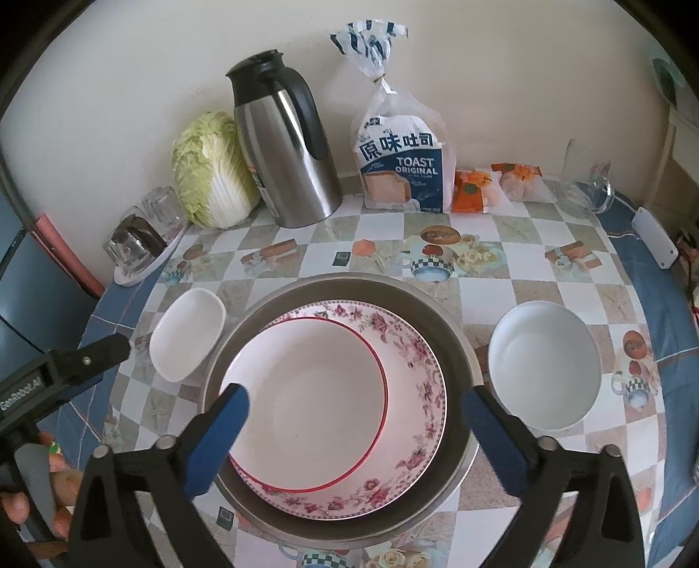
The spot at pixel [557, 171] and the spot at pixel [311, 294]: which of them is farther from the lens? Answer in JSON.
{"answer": "spot at pixel [557, 171]"}
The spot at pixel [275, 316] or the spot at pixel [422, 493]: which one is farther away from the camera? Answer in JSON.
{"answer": "spot at pixel [275, 316]"}
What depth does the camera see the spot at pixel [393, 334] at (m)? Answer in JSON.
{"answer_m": 0.224}
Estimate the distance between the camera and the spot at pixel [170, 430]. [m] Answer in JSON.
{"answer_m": 0.253}
